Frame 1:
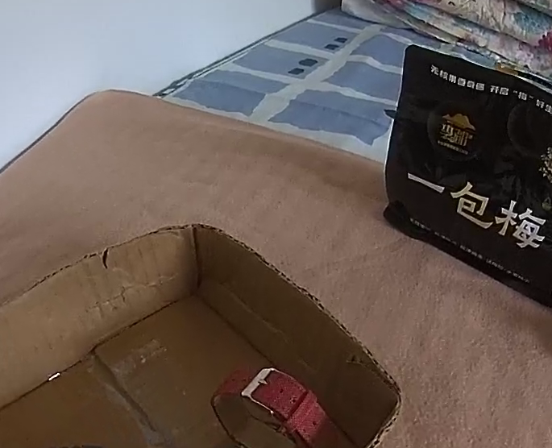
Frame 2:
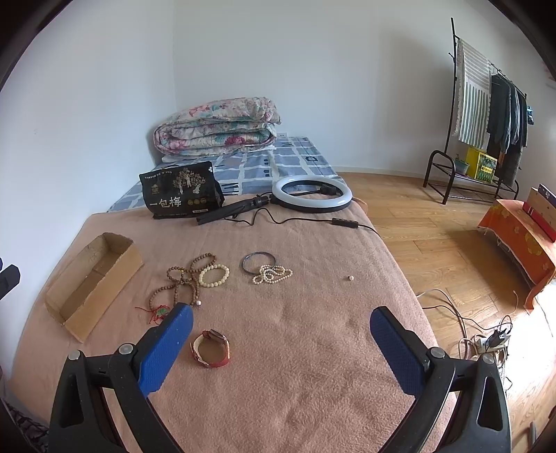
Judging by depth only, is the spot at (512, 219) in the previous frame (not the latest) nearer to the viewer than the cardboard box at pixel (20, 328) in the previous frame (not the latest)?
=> no
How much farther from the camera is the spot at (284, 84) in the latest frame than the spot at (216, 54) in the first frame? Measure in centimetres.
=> 52.9 cm
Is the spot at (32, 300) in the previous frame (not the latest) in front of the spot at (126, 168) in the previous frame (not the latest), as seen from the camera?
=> yes
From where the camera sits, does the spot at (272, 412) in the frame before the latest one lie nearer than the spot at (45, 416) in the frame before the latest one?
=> yes
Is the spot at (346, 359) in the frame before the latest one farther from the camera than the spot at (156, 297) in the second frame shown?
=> no
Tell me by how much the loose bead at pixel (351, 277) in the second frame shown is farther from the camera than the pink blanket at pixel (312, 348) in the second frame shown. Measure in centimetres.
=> approx. 10.1 cm
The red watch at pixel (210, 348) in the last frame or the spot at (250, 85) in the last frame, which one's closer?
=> the red watch at pixel (210, 348) in the last frame
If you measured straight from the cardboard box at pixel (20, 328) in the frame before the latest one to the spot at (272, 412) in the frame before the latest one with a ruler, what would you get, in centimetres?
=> approx. 14.7 cm
